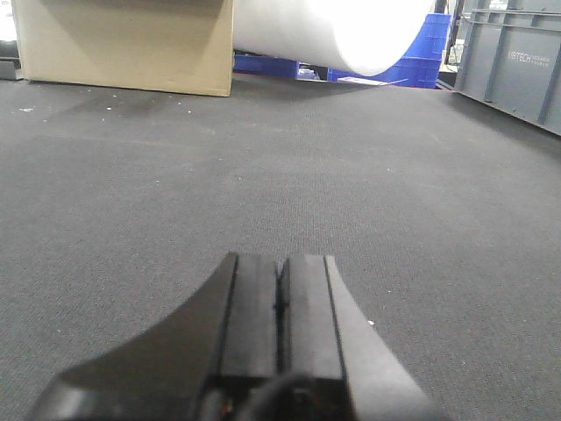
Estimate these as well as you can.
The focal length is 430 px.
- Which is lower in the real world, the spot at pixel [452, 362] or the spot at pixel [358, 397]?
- The spot at pixel [452, 362] is lower.
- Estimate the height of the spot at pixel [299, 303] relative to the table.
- It's 15.2 centimeters up.
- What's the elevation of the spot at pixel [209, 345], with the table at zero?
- Its height is 15.6 centimeters.
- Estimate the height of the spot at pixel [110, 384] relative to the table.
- It's 16.0 centimeters up.
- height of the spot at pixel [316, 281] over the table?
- Its height is 15.2 centimeters.
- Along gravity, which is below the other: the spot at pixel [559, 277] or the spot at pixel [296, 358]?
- The spot at pixel [559, 277] is lower.
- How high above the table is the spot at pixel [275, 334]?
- Its height is 15.1 centimeters.
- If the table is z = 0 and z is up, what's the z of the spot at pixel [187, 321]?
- It's 15.3 centimeters up.
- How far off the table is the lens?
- It's 20.9 centimeters up.
